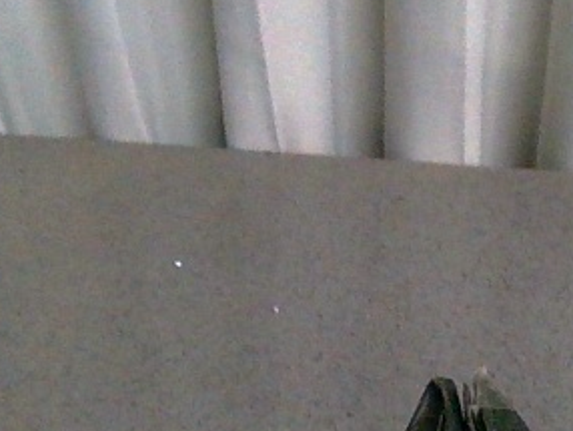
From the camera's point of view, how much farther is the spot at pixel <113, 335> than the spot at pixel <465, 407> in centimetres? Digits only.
41.1
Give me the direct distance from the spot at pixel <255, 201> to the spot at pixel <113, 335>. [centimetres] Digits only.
18.0
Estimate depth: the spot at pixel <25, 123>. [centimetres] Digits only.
73.3
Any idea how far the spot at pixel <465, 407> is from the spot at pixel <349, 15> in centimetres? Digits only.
55.1
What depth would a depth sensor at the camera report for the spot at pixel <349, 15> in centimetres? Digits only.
61.2
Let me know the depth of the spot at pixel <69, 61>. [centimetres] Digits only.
69.3
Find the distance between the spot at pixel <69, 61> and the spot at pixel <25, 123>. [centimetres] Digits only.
7.9
